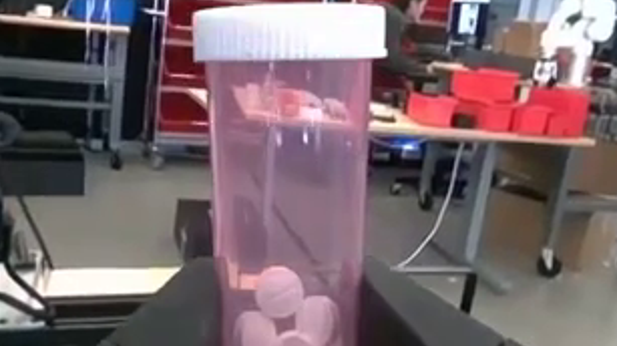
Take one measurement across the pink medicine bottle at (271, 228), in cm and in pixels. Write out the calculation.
Physical size: about 2.2 cm
Edge pixels: (214, 228), (364, 228)
Size in pixels = 364 - 214 = 150 px
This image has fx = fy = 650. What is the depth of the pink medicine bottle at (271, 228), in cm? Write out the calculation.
Depth = focal length * physical size / size in pixels = 650 * 2.2 / 150 = 9.5 cm
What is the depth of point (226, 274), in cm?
9.4
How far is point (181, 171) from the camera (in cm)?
458.7
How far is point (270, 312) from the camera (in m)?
0.092
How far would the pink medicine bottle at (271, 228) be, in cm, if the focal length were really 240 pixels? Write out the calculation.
Depth = focal length * physical size / size in pixels = 240 * 2.2 / 150 = 3.5 cm
